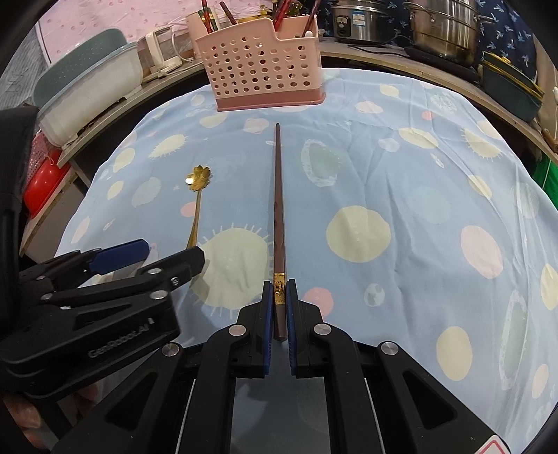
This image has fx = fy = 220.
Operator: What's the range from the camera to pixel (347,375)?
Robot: 5.2 cm
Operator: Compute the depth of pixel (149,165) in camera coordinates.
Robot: 25.9 cm
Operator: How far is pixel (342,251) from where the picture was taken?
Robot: 14.0 cm
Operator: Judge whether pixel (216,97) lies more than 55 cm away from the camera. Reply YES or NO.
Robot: NO
